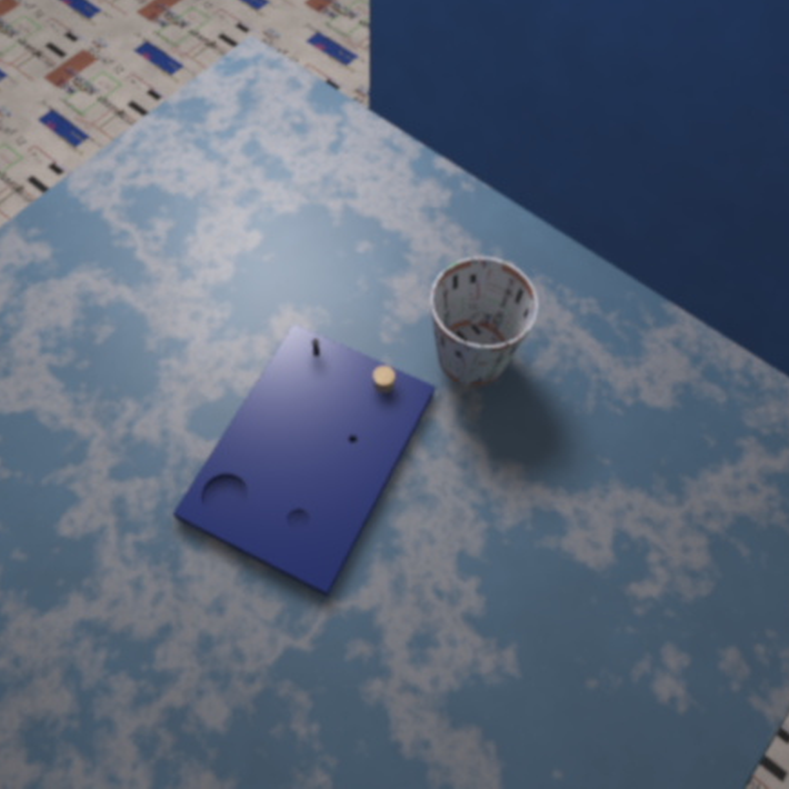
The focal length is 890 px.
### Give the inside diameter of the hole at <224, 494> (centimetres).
3.4

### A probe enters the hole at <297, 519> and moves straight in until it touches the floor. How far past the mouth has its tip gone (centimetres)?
0.4

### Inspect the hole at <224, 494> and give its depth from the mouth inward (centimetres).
0.7

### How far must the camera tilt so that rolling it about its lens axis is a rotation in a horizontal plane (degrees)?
26

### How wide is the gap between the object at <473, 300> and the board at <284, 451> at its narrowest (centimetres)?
1.6

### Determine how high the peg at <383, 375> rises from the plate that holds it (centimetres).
1.5

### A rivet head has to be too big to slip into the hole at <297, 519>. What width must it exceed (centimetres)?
1.6

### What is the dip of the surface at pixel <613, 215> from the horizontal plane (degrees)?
90

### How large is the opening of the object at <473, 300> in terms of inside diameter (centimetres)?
7.7

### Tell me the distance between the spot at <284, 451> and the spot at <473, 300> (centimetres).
19.5

